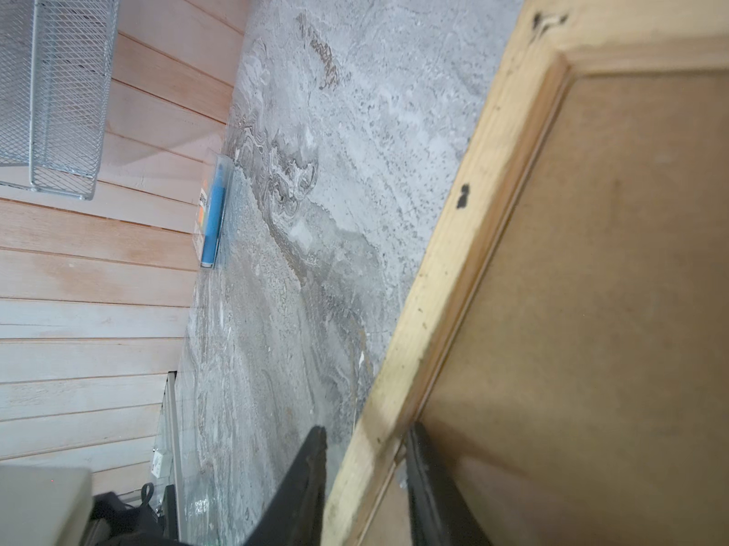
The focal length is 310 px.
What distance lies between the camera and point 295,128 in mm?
234

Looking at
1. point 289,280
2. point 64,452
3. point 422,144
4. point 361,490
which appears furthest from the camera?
point 64,452

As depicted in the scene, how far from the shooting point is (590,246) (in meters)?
0.07

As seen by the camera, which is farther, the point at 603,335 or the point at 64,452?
the point at 64,452

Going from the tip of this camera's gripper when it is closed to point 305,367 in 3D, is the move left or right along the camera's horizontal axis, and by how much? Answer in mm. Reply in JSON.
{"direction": "left", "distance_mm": 34}

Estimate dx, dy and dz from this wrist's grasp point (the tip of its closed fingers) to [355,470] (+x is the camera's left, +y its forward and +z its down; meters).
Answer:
(0.002, 0.011, 0.015)

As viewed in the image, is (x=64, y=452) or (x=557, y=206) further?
(x=64, y=452)

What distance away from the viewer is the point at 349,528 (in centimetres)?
10.7

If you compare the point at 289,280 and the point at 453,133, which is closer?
the point at 453,133

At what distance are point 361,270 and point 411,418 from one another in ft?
0.23

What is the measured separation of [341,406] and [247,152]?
0.28m

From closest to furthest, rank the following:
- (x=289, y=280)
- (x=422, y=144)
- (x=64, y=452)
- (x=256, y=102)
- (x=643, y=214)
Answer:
(x=643, y=214)
(x=422, y=144)
(x=289, y=280)
(x=256, y=102)
(x=64, y=452)

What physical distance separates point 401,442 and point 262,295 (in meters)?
0.18

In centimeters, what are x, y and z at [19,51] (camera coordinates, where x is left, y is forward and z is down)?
(39.9, 34.9, -24.2)

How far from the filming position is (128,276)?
1.704ft

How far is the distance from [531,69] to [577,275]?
0.05 metres

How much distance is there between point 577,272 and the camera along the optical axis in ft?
0.22

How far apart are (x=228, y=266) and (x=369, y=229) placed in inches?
9.67

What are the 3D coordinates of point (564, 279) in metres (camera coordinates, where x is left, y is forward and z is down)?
(-0.046, 0.070, 0.001)

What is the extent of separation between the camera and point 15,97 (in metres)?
0.36

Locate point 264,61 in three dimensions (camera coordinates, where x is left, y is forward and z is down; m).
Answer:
(0.105, 0.318, -0.209)

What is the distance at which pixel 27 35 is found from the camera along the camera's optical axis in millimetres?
347

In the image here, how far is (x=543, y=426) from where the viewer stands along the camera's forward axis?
71 mm

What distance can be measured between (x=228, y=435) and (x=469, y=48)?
1.048 feet

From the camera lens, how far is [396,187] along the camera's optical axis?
0.444ft

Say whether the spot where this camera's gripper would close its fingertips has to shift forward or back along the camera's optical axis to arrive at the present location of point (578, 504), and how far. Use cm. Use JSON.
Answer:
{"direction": "back", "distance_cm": 3.1}

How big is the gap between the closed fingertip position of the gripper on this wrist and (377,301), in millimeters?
56
